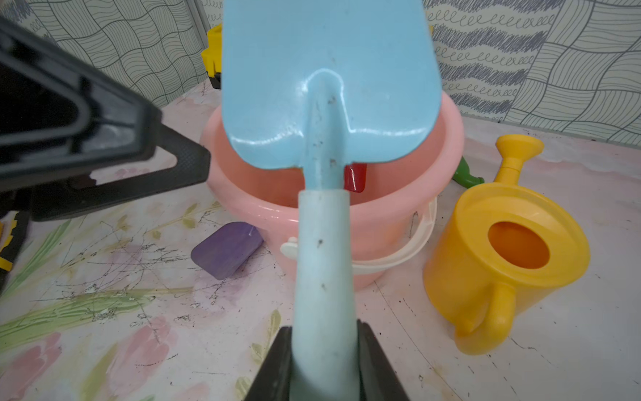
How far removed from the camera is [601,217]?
0.33 meters

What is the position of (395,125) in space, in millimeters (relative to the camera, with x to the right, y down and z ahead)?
(29, -27, 92)

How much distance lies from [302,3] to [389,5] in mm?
37

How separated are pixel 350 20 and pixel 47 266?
0.52 meters

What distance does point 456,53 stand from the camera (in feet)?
1.53

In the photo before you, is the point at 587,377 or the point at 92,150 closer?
the point at 92,150

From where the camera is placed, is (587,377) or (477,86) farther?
(477,86)

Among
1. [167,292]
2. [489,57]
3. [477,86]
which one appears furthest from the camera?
[477,86]

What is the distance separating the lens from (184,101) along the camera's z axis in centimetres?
64.4

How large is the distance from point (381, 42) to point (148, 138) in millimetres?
90

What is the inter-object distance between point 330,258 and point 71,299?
43.1 centimetres

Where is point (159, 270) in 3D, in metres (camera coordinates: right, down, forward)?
(-0.224, 0.091, 0.341)

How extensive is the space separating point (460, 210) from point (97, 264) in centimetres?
47.7

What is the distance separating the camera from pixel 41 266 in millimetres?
363

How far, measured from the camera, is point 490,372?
0.782 ft

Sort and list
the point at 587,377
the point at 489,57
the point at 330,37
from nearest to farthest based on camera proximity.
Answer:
the point at 330,37 → the point at 587,377 → the point at 489,57

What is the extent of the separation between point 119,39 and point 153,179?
2.223 feet

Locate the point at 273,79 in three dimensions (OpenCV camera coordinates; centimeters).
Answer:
(-1.9, -4.5, 9.8)

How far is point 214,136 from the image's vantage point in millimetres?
206

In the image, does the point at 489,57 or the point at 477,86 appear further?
the point at 477,86

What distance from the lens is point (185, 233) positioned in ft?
1.24

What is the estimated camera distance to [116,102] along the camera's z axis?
0.06m

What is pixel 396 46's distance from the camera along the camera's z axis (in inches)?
3.88
